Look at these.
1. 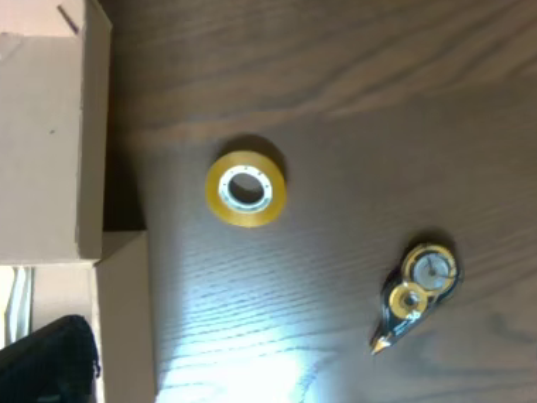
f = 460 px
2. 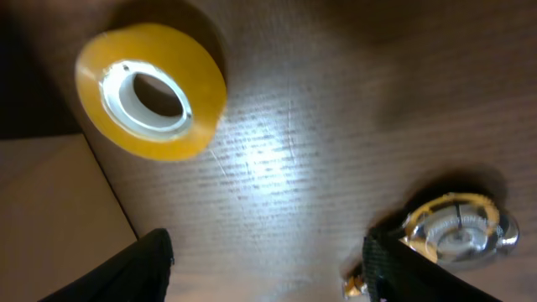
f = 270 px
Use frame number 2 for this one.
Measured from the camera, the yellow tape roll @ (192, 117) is 10.9 centimetres away.
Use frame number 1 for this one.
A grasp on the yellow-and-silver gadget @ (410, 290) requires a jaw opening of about 4.1 centimetres.
